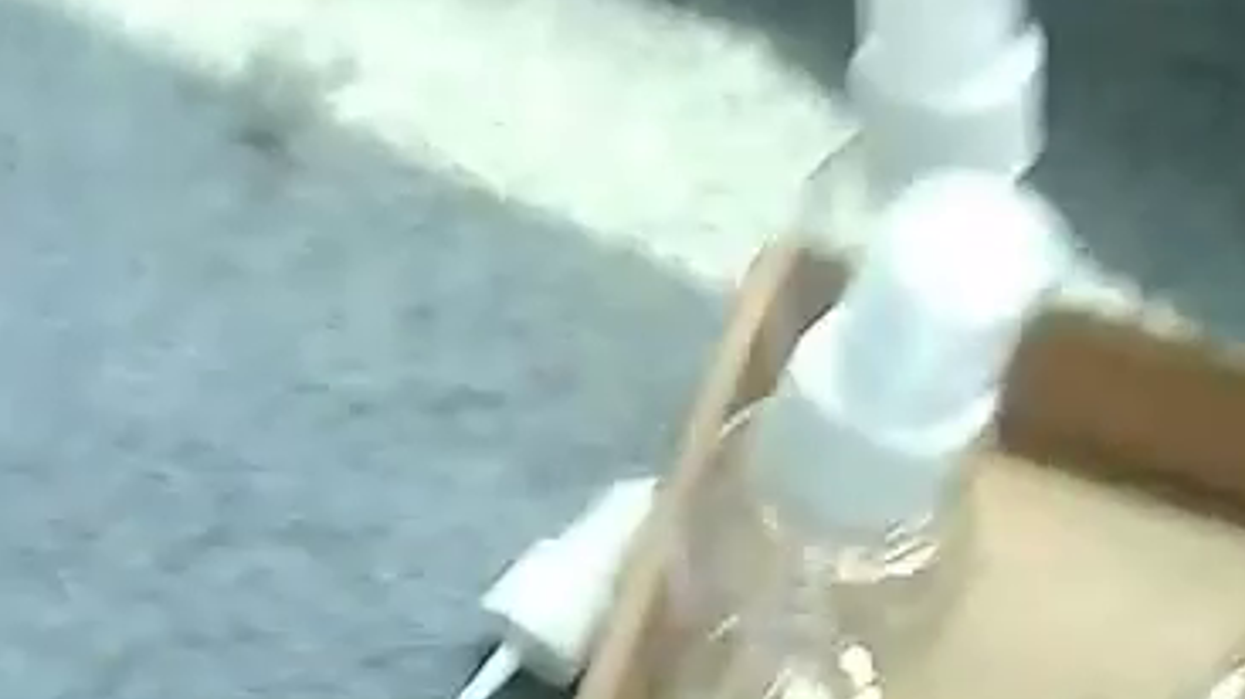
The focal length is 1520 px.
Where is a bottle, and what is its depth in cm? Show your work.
Position in the image: (944, 83)
Edge pixels: (860, 38), (1044, 69)
Size in pixels = sqrt((1044 - 860)**2 + (69 - 38)**2) = 187 px
Real size ~ 2.5 cm
Depth = focal length * real size / size in pixels = 1520 * 2.5 / 187 = 20.3 cm
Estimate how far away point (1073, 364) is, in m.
0.28
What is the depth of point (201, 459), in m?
0.32
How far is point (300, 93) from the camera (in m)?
0.37
